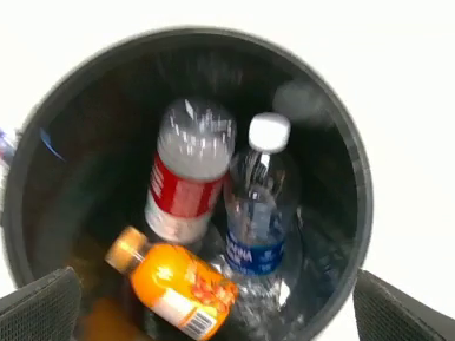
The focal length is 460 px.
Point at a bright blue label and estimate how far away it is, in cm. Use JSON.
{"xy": [254, 262], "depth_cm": 43.9}
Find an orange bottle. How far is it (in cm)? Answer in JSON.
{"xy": [180, 287], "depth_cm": 42.7}
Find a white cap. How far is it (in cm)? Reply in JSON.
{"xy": [270, 128], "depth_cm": 36.2}
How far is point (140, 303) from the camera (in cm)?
45.4
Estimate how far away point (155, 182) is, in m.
0.414
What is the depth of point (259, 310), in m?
0.459
